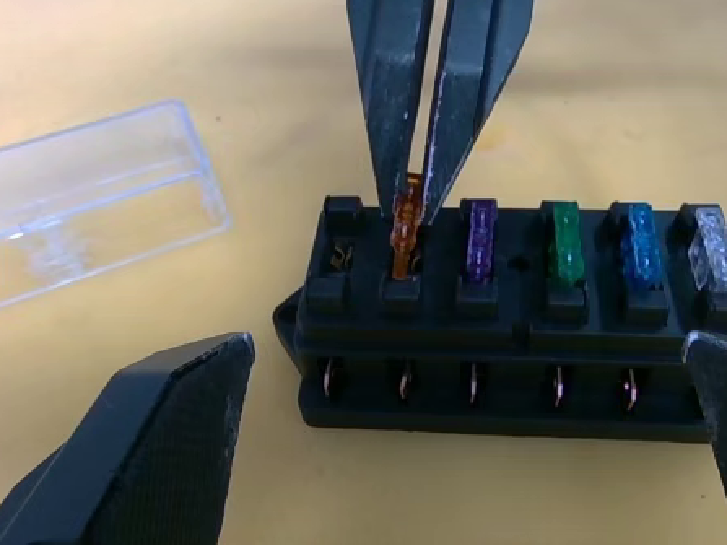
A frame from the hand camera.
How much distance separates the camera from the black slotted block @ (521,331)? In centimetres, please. 13.1 cm
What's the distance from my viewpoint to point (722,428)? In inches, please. 3.4 in
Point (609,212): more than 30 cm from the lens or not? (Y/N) N
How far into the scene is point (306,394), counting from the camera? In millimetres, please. 146 mm
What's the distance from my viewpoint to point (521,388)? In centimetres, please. 14.2 cm
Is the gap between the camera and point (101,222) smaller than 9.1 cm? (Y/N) N
